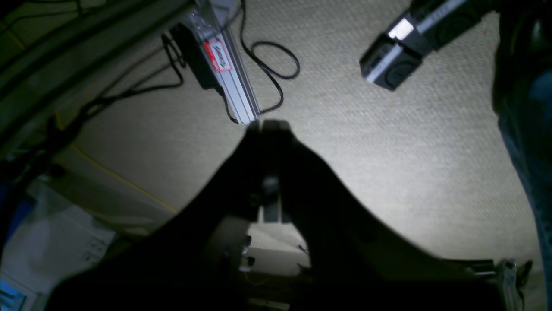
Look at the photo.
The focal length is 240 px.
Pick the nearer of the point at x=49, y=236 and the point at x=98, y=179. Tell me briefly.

The point at x=98, y=179 is closer.

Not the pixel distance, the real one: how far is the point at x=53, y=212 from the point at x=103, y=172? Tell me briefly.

Roughly 0.87 meters.

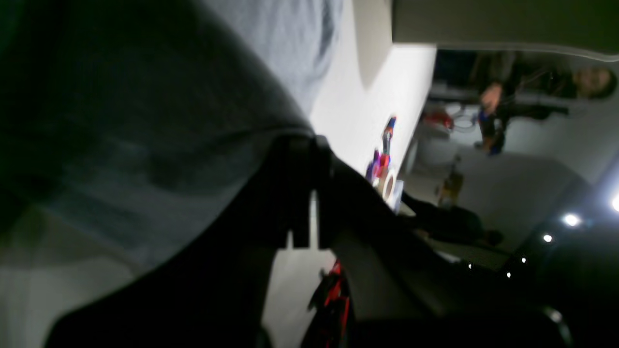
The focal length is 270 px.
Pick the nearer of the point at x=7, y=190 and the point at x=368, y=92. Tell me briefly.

The point at x=7, y=190 is closer.

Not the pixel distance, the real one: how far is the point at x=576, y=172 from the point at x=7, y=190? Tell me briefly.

Roughly 5.61 meters.

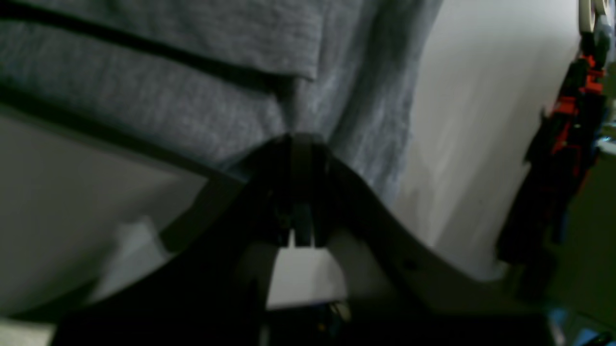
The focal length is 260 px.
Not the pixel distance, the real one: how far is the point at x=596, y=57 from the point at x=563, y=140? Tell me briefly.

Roughly 0.13 meters.

